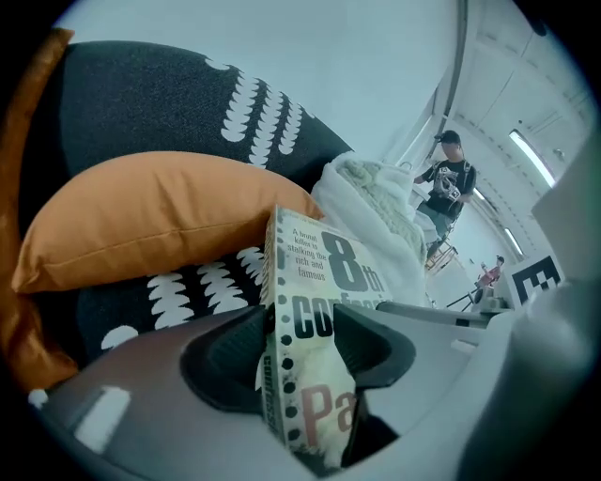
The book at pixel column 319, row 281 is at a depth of 115 mm.
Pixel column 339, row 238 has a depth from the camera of 159 mm.
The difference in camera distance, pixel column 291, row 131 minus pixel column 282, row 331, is 207 mm.
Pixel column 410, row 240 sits 329 mm from the camera.
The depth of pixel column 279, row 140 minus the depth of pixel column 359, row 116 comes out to -210 mm.
